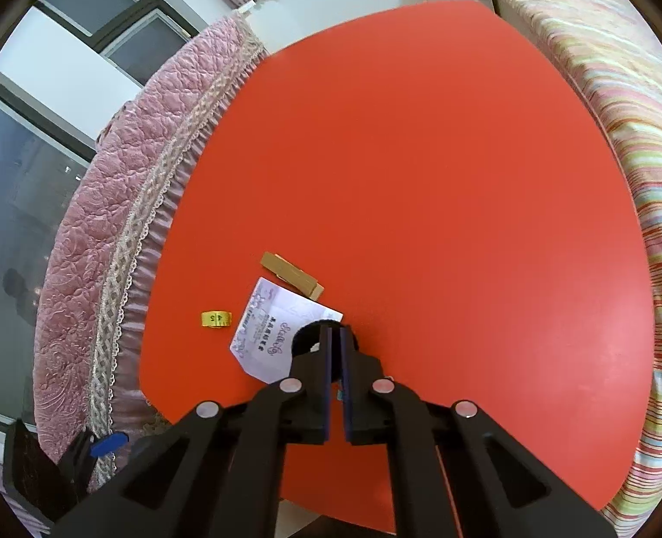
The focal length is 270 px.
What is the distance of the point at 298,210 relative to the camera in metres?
0.227

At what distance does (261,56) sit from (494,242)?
26.16 inches

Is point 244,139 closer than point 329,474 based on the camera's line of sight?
No

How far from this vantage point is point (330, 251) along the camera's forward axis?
196mm

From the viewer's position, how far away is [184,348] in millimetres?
244

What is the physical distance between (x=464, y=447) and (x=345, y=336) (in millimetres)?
68

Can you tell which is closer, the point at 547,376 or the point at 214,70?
the point at 547,376

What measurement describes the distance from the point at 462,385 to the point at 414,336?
4.1 cm

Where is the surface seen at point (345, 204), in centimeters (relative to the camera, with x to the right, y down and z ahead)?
(1.1, -5.0, 20.5)

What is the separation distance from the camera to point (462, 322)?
0.447ft

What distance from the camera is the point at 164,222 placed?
38.2cm

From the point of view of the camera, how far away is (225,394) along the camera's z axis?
198 millimetres

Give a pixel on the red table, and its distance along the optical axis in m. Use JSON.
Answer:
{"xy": [419, 182], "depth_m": 0.180}

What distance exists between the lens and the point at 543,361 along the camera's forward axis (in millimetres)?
105

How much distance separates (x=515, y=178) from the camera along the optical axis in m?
0.144

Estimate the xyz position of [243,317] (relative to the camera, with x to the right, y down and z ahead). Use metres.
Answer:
(-0.068, 0.037, 0.197)

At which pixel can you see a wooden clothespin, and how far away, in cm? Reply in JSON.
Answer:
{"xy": [291, 275], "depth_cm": 18.9}

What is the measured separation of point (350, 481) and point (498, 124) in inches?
11.08

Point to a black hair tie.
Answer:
(307, 337)

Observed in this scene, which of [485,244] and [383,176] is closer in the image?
[485,244]
